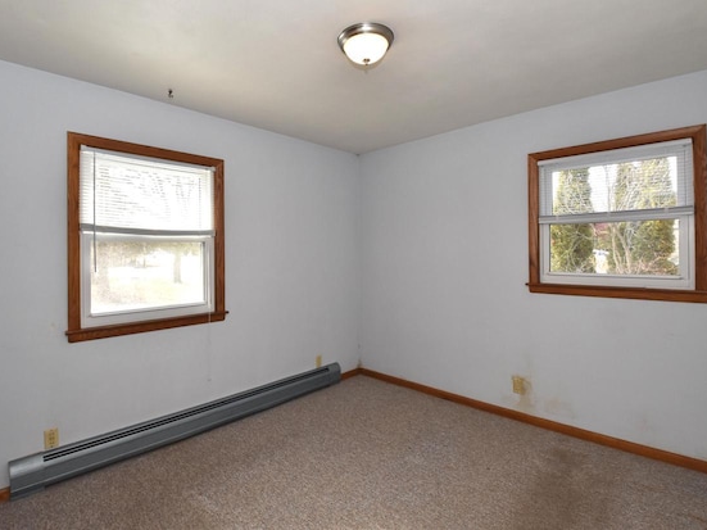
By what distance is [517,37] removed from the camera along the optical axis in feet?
6.95

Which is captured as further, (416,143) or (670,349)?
(416,143)

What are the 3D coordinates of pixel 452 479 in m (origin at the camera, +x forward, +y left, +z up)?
(2.48, -0.62, -1.35)

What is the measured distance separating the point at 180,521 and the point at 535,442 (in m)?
2.47

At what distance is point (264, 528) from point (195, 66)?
104 inches

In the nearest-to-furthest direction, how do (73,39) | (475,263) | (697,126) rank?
(73,39) < (697,126) < (475,263)

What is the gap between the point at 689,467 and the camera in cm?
265

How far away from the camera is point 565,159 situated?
10.2 ft

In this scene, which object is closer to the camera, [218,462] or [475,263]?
[218,462]

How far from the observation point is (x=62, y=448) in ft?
7.80

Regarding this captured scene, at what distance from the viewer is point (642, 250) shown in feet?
9.39

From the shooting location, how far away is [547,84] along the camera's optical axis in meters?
2.73

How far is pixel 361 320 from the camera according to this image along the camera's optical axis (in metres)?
4.60

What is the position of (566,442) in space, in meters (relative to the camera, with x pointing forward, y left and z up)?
(3.00, -1.58, -1.32)

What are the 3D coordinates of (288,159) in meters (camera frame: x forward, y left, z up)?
(3.80, 0.65, 1.03)

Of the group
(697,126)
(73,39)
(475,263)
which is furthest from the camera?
(475,263)

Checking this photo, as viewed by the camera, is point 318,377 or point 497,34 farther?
point 318,377

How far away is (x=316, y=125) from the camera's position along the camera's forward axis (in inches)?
136

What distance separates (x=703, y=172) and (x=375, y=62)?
2.21 m

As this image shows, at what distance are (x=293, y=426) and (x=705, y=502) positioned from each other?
8.59 feet

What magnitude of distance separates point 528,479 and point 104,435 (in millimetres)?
2784

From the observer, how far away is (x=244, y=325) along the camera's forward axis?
3458 millimetres

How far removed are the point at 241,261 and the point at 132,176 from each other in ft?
3.59
